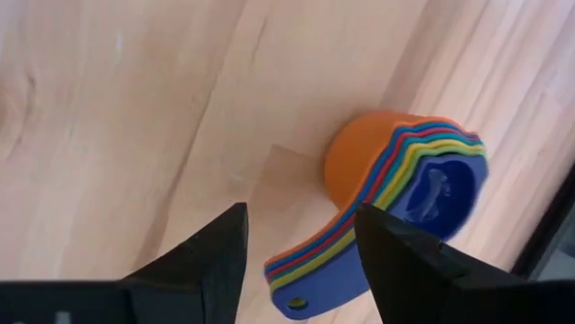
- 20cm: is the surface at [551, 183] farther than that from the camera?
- yes
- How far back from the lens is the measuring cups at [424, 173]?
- about 16.6cm
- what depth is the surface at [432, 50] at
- about 22.8cm
